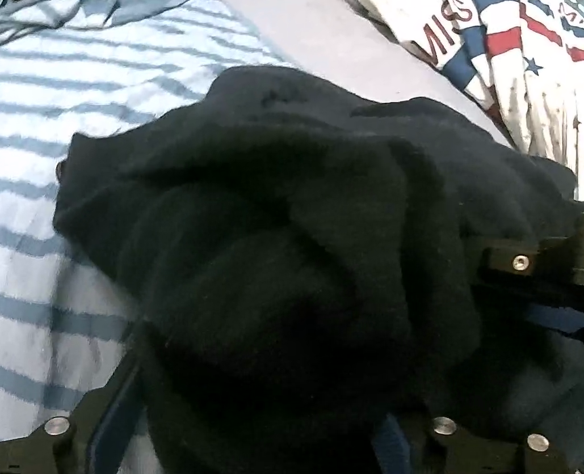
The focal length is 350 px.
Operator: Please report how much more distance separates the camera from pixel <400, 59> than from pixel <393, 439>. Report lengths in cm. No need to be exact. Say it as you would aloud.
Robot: Thirty-five centimetres.
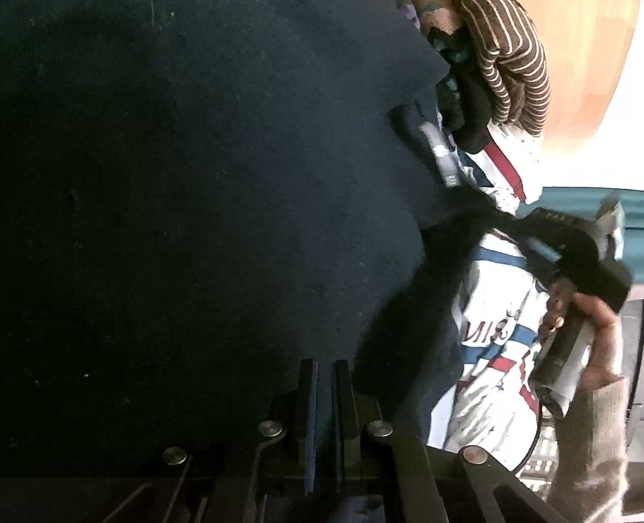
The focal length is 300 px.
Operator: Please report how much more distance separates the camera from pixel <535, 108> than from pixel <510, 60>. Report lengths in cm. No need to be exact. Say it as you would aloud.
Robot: Five centimetres.
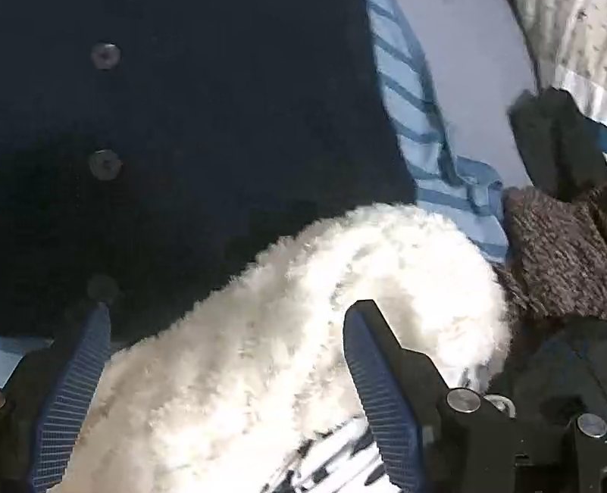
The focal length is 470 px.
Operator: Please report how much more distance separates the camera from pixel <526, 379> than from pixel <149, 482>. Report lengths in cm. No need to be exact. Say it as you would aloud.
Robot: Seventeen centimetres.
